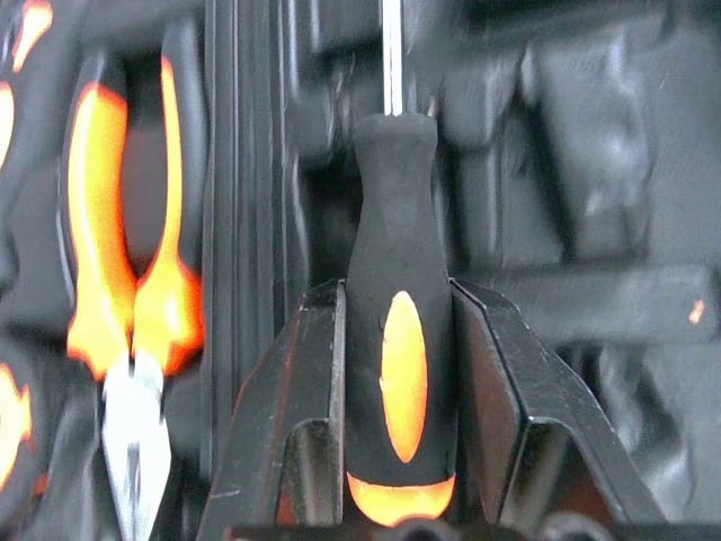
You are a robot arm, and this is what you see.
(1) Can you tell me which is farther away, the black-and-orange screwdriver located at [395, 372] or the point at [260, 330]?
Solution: The point at [260, 330].
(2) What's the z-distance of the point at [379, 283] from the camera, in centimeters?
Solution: 8.0 centimeters.
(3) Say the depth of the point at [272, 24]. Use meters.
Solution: 0.112 meters.
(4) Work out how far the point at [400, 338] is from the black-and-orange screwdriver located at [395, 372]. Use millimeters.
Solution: 6 millimeters.
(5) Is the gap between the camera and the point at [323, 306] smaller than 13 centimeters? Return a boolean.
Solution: True
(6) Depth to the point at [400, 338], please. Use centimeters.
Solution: 7.7 centimeters.
